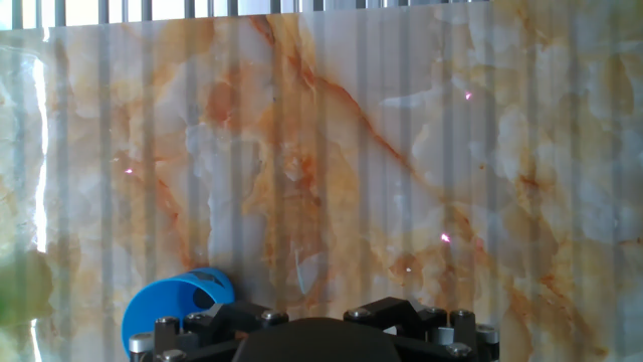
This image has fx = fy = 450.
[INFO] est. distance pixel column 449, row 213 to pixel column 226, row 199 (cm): 20.9
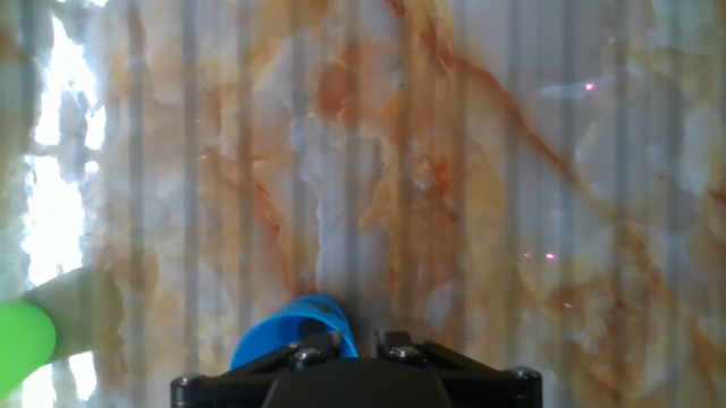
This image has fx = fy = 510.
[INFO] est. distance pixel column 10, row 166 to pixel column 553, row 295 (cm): 41.2
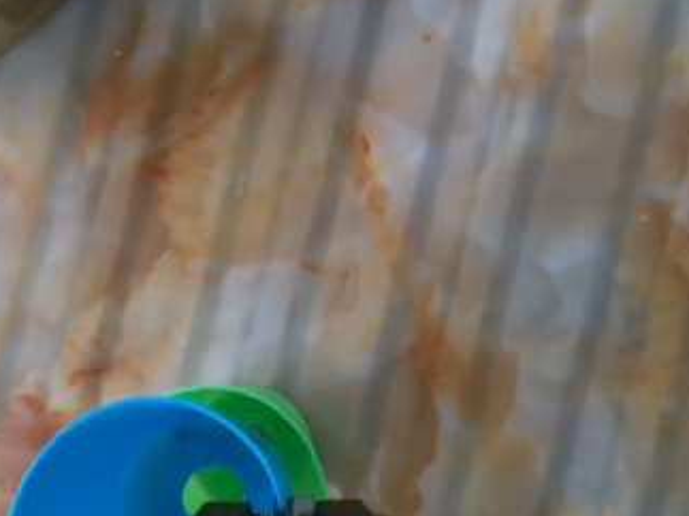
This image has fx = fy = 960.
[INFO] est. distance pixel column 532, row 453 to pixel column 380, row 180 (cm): 13.0
